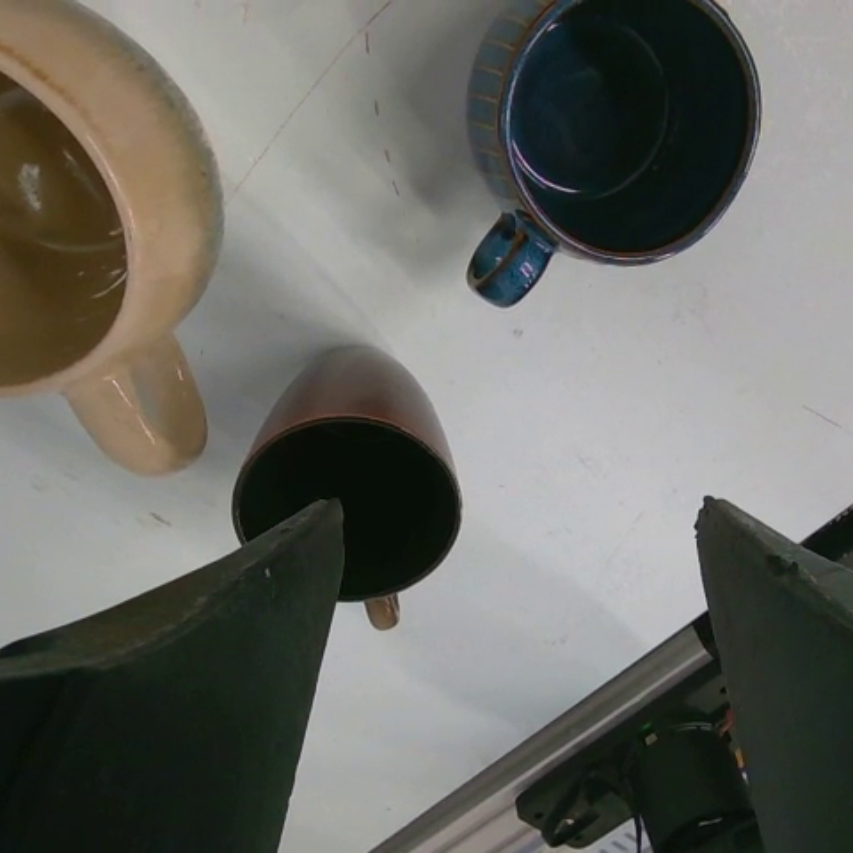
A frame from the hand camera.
Query: Is the tan mug seen at (43, 196) positioned to the left or right of the gripper in this frame?
Result: left
Query: Forward gap along the gripper's axis between gripper tips and the blue mug seen at (615, 125) in mm? Leave out the unit.
Result: 158
Query: Are you pointing at the blue mug seen at (615, 125) closely enough that the miss is under 50 millimeters? Return a boolean.
Result: true
Query: How deep is the tan mug seen at (43, 196) relative to the fingertips, in the gripper's pointing direction in mm? Leave out the unit.
Result: 119
